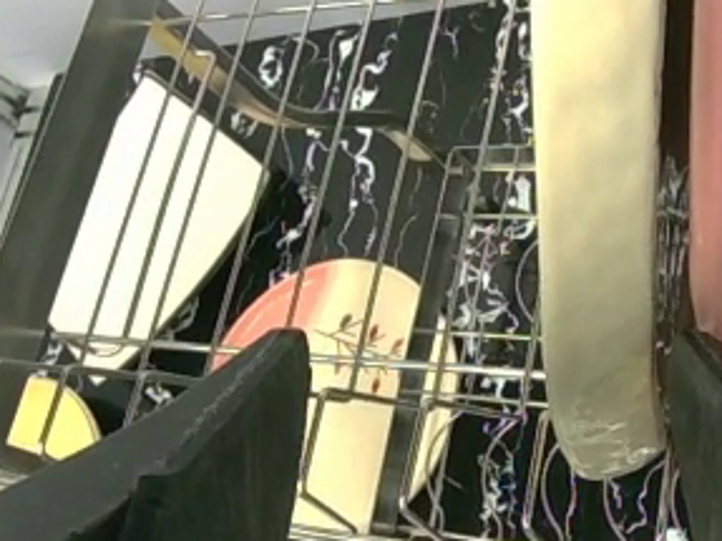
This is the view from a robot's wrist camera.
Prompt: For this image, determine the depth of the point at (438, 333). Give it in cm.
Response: 68.4

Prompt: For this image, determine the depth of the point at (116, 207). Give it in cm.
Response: 87.1

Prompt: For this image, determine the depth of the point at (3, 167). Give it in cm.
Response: 107.9

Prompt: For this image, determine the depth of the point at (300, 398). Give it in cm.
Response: 14.5

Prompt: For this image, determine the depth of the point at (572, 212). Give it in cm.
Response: 12.8

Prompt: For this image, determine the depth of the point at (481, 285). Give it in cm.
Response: 69.2

